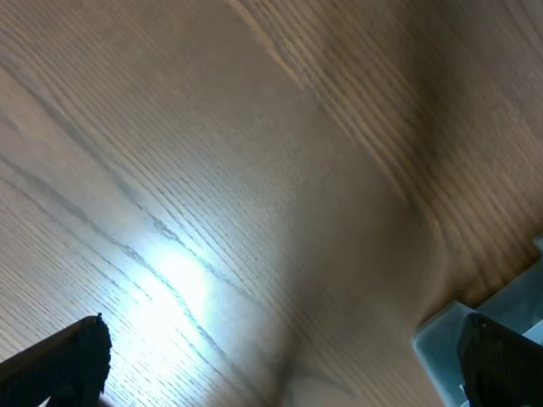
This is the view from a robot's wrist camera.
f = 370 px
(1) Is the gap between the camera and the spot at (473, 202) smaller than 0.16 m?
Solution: nope
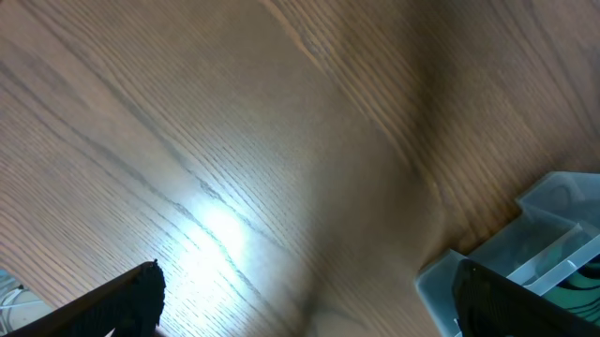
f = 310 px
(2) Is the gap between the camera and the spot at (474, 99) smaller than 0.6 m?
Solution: yep
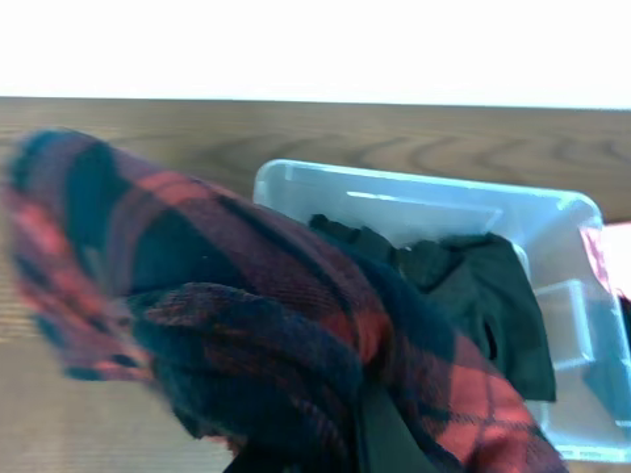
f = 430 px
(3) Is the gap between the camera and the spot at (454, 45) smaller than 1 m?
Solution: yep
